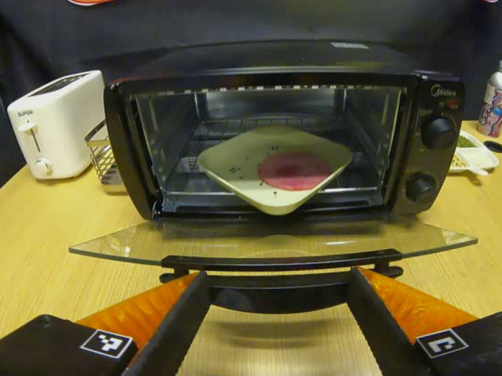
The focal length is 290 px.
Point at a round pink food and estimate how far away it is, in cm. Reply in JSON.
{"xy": [295, 169], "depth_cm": 29.6}
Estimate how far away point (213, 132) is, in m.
0.41
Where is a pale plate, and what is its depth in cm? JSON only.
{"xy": [226, 160], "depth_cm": 31.1}
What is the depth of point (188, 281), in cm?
12.8
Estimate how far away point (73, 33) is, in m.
0.46
